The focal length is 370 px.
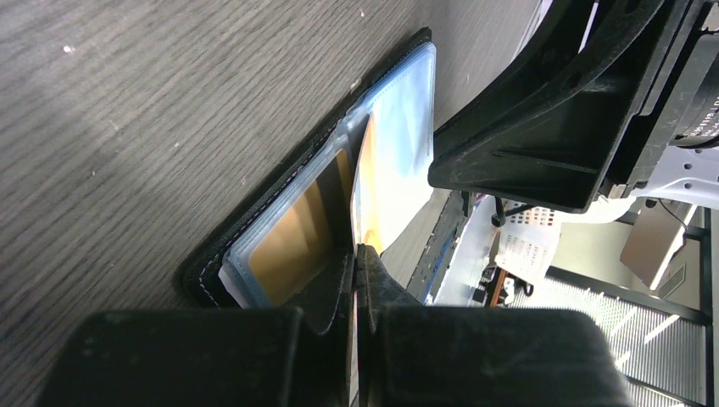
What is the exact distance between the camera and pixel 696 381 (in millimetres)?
3295

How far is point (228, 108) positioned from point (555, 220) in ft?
2.461

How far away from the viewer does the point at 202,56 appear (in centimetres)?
8.1

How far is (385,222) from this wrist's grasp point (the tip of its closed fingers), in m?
0.042

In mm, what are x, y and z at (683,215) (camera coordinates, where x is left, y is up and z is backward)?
(-774, -28, -864)

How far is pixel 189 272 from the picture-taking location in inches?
3.58

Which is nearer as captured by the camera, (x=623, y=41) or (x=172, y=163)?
(x=172, y=163)

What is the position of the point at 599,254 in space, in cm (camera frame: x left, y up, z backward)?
(-278.2, -58.8, -421.3)

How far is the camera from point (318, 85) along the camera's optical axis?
121 mm

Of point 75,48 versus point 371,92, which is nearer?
point 75,48

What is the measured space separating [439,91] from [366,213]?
0.120 metres

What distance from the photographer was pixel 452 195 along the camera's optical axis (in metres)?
0.354

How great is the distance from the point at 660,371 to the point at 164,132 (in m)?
4.688

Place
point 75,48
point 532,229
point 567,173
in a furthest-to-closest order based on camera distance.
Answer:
1. point 532,229
2. point 567,173
3. point 75,48

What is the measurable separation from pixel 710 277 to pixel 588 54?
4.929 metres

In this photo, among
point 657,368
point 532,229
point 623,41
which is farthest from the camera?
point 657,368

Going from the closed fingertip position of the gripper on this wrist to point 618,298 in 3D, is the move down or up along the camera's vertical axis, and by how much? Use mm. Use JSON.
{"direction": "down", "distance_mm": 996}

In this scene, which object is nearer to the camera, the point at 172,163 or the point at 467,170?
the point at 172,163

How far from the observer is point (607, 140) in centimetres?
16.6

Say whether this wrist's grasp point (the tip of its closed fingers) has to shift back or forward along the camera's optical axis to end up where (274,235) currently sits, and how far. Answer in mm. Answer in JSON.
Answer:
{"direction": "back", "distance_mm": 39}

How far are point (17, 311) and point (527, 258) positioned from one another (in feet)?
2.786

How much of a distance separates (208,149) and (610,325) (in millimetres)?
4724

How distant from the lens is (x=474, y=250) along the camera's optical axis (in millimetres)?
603

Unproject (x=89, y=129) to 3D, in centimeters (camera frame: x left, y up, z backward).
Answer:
(4.8, 1.3, -6.5)

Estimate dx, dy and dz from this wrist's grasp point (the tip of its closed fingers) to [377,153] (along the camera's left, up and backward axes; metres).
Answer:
(-0.011, 0.041, -0.011)

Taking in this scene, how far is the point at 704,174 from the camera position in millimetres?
348

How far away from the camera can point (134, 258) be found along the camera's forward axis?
0.079 meters
